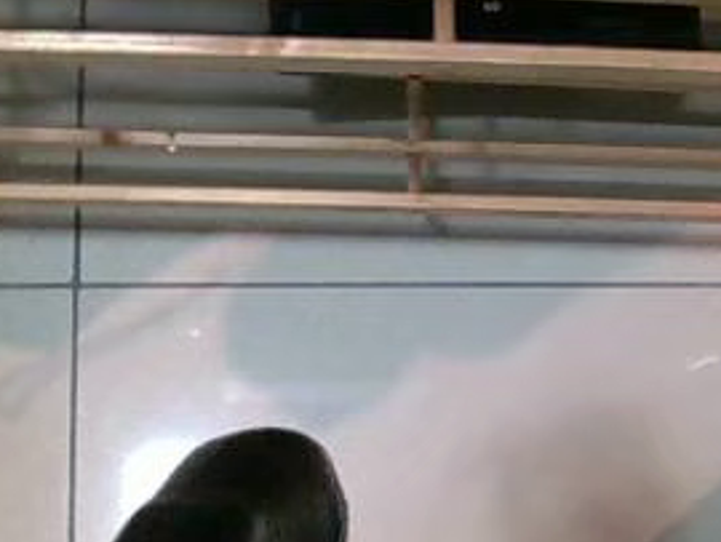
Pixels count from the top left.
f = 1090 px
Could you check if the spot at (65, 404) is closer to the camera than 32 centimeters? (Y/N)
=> N.
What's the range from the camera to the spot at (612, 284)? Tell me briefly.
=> It's about 69.1 centimeters away.
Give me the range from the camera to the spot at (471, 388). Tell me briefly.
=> Somewhere near 68.1 centimeters.
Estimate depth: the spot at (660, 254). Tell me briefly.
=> It's roughly 69.4 centimeters from the lens.
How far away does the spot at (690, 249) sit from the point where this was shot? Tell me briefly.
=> Estimated at 69.4 centimeters.
